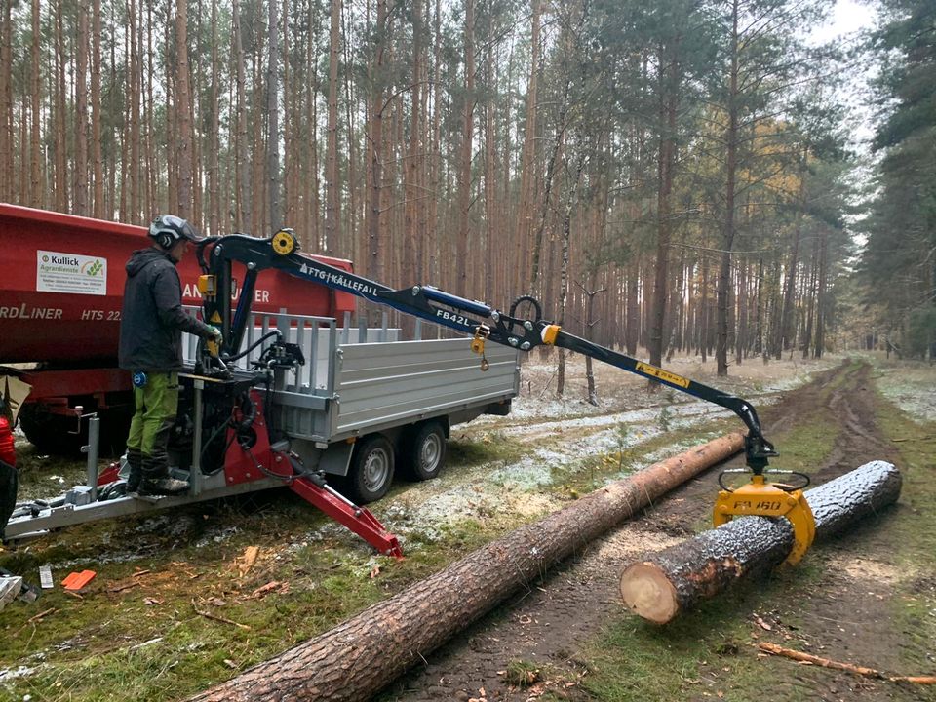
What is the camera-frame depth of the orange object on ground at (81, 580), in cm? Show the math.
Edges: (64, 589), (92, 570)
Real span parallel to the image plane ≈ 22.5 cm
Apparent span = sqrt((92 - 64)^2 + (589 - 570)^2) = 34 px
Focal length ≈ 610 px
Depth = focal length * real span / apparent span = 610 * 22.5 / 34 = 403.7 cm
